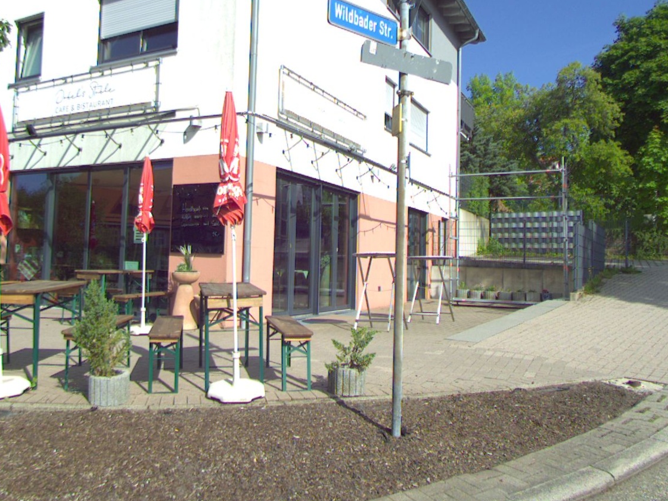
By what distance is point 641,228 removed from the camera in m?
22.3

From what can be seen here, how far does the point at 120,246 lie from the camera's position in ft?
31.1

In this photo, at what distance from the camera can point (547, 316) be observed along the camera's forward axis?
9.19 metres

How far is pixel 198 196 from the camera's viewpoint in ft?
28.0

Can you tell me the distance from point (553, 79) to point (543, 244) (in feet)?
27.9

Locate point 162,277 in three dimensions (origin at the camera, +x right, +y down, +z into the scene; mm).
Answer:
(-2828, 432, 9518)

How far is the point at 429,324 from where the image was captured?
9695mm

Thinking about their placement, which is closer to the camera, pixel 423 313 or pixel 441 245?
pixel 423 313

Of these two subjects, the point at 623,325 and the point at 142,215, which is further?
the point at 623,325

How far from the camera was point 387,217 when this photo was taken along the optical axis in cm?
1430

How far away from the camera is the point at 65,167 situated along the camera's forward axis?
10113 mm

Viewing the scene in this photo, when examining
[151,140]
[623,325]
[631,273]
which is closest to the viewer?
[623,325]

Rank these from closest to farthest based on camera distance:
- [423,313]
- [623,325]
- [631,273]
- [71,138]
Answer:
[623,325] → [71,138] → [423,313] → [631,273]

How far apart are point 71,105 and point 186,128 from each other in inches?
105

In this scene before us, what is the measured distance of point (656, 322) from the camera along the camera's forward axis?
8731 mm

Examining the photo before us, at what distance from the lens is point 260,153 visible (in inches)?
359

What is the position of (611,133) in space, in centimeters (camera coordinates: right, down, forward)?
(1307, -539, 2969)

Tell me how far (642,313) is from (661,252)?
1378 centimetres

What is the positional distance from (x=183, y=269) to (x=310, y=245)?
350 cm

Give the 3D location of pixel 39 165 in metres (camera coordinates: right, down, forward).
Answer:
(-5.36, -1.49, 10.19)

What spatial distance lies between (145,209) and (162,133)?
6.23 ft

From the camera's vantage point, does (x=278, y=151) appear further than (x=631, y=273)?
No

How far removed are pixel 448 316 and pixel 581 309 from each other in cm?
249
